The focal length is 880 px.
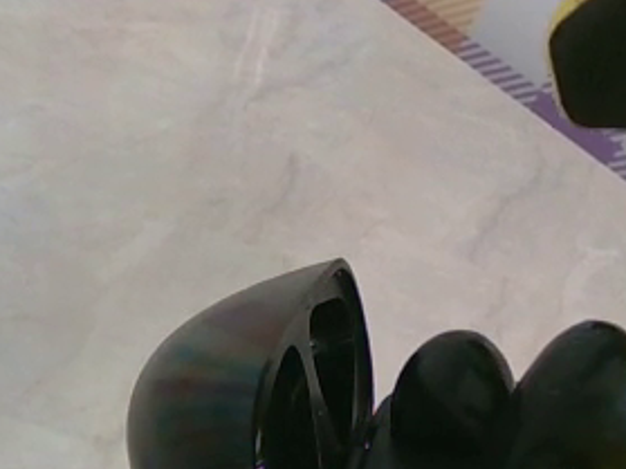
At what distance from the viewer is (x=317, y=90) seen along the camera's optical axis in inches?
24.44

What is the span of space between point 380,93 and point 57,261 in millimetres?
295

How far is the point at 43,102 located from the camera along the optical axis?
0.520 meters

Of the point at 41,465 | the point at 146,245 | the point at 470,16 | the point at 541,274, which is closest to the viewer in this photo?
the point at 41,465

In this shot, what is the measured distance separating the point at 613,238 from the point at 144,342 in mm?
345

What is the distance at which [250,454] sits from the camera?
0.064 metres

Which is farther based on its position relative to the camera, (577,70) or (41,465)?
(41,465)

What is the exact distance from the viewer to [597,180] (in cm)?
65.4

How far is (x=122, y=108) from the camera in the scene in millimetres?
539

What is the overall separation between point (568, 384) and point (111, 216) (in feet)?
1.354

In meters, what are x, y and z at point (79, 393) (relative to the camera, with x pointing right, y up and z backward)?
(-0.095, -0.066, -0.381)

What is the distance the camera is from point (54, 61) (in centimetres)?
55.3

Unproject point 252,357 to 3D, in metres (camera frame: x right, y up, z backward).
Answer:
(-0.005, -0.010, -0.071)

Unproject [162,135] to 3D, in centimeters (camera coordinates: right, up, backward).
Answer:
(-8.4, 5.6, -53.0)

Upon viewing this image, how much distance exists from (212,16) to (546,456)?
24.02 inches

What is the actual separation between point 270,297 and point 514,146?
23.37 inches

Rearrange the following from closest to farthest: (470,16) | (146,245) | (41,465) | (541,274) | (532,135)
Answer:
(41,465) → (146,245) → (541,274) → (532,135) → (470,16)

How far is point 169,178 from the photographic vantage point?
1.649ft

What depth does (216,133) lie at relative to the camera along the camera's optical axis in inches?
21.56

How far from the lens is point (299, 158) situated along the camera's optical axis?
1.824 ft

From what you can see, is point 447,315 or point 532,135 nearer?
point 447,315

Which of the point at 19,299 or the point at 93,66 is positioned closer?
the point at 19,299

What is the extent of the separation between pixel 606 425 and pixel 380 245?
0.443 meters
